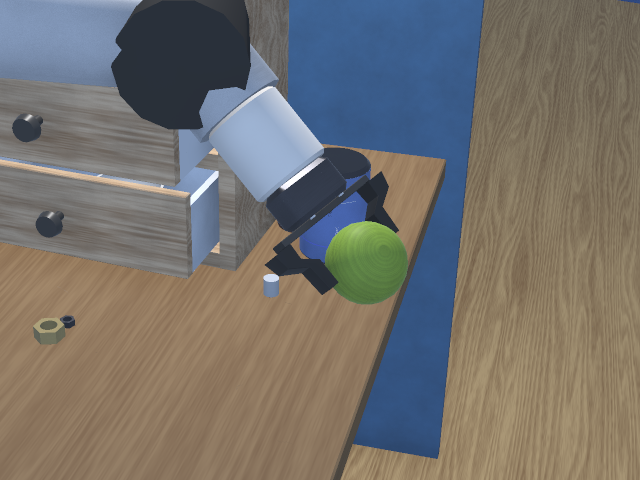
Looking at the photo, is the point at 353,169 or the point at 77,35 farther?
the point at 353,169

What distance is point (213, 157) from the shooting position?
3.799 feet

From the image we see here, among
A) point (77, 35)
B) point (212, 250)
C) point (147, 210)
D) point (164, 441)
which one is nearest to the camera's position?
point (77, 35)

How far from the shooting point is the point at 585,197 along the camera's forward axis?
9.445ft

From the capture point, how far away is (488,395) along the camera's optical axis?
2.13 metres

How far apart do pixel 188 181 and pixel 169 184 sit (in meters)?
0.22

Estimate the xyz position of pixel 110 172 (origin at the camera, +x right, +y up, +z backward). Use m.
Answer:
(-0.203, 0.065, -1.101)

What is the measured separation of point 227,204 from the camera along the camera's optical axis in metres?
1.18

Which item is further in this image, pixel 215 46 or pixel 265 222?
pixel 265 222

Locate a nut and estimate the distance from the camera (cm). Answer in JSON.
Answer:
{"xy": [49, 331], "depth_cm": 107.9}

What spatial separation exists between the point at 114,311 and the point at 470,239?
162.9 cm

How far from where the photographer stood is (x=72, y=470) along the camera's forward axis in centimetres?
92.7

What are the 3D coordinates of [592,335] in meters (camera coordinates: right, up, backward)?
(0.557, -0.195, -2.322)

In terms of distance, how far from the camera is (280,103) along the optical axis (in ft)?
2.88

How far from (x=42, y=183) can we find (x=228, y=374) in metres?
0.29

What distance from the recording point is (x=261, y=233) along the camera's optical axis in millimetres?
1277

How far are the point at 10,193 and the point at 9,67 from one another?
0.38 m

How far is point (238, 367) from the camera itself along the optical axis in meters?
1.06
